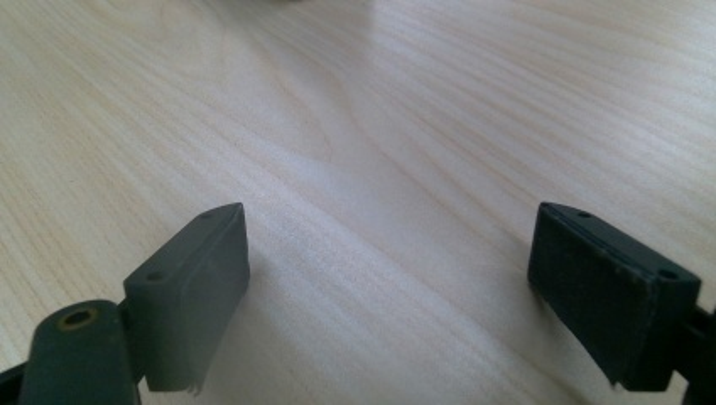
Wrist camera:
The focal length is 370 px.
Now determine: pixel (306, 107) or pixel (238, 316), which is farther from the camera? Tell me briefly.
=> The more distant is pixel (306, 107).
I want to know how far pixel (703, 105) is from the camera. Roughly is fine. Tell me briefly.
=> Close to 133 mm.
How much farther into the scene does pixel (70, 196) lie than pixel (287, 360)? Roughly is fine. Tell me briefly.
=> It's 24 mm farther away.
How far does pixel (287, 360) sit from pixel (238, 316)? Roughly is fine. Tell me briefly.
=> Close to 18 mm.
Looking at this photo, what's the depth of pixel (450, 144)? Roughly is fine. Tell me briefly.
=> That's 126 mm.
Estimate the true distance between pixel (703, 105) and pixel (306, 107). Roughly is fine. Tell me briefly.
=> It's about 144 mm.
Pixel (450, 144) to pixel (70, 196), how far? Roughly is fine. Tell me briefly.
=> About 126 mm, straight-line.
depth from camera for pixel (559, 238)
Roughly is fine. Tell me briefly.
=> Looks like 78 mm.
